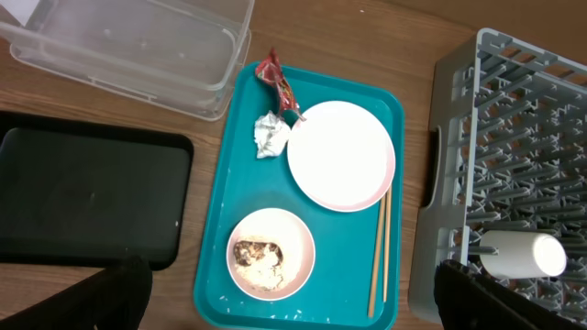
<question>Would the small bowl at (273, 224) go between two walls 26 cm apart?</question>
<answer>Yes.</answer>
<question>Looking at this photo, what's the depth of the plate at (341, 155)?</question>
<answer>The estimated depth of the plate at (341, 155) from the camera is 50.4 cm.</answer>
